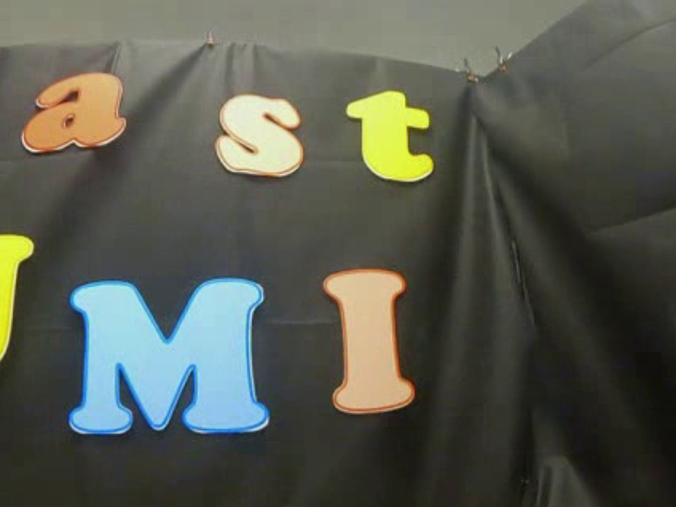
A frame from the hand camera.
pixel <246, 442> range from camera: 880mm
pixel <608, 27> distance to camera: 894mm
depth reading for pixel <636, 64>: 819mm
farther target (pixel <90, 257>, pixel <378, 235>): pixel <378, 235>
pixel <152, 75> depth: 1156mm
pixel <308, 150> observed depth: 1189mm
